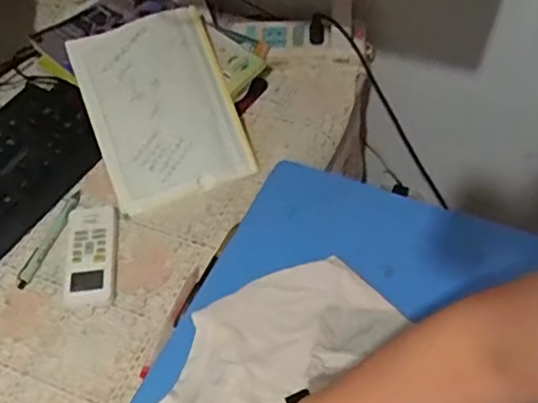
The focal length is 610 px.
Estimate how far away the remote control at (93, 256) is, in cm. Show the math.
Edge pixels: (92, 207), (88, 305)
True span across the view ≈ 11.4 cm
Apparent span = √((92 - 88)² + (305 - 207)²) = 98 px
Distance from the camera = focal length · true span / apparent span = 610 · 11.4 / 98 = 71.0 cm
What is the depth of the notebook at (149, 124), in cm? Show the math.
Edge pixels: (135, 20), (193, 194)
True span across the view ≈ 23.5 cm
Apparent span = √((193 - 135)² + (194 - 20)²) = 183 px
Distance from the camera = focal length · true span / apparent span = 610 · 23.5 / 183 = 78.3 cm
